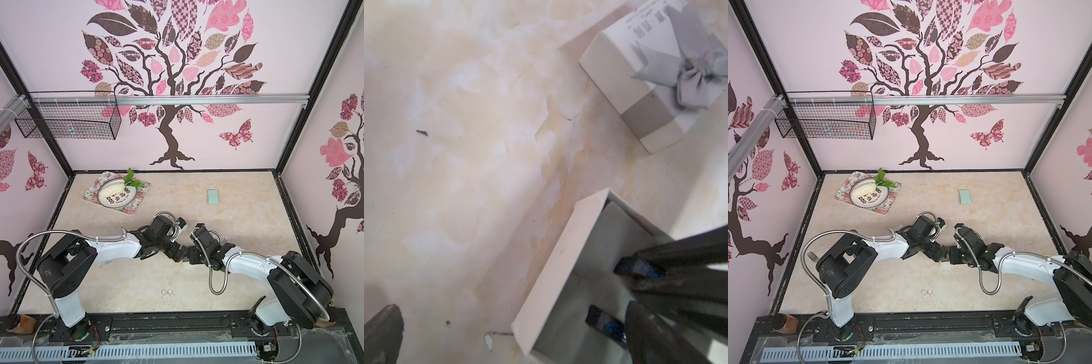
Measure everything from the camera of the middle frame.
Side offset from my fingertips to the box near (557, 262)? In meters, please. 0.022 meters to the right
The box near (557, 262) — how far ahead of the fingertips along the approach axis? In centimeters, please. approximately 2.4 centimeters
